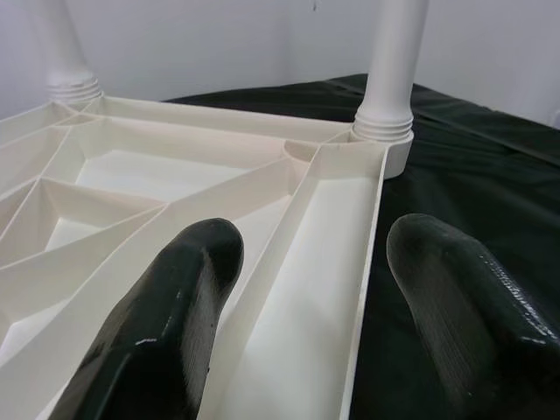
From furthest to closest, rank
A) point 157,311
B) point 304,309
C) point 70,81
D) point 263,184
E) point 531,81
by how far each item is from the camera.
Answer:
point 531,81, point 70,81, point 263,184, point 304,309, point 157,311

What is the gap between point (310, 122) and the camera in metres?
0.299

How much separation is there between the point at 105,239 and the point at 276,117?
0.561ft

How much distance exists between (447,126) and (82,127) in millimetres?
382

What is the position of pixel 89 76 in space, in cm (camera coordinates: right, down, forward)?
(-20.0, -13.7, 36.6)

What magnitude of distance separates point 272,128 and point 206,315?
0.818 ft

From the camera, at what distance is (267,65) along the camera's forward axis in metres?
0.492

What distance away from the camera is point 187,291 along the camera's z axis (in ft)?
0.210

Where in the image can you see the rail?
(354, 288)

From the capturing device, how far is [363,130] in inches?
11.25

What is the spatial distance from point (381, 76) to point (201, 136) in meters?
0.150

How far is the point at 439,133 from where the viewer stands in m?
0.400

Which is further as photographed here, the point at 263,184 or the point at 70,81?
the point at 70,81

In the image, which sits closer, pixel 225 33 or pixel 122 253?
pixel 122 253

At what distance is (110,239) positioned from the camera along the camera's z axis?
7.72 inches

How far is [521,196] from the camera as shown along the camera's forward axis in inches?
11.34

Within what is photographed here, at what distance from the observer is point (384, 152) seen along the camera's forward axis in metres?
0.269

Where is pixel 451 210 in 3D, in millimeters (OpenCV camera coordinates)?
(126, 0, 268)
